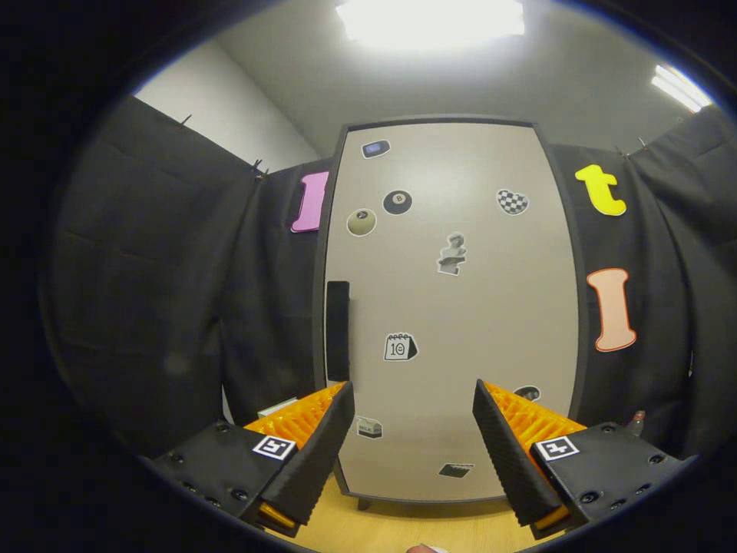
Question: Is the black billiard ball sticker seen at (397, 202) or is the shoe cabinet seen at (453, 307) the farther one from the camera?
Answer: the black billiard ball sticker

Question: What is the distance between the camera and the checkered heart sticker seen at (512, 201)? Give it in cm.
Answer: 29.7 cm

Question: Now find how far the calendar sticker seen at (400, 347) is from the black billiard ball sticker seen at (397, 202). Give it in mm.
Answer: 229 mm

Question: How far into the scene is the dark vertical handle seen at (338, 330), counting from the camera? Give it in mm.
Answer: 313 mm

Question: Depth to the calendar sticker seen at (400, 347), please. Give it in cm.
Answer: 30.7 cm

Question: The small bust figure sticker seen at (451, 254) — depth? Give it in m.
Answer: 0.309 m

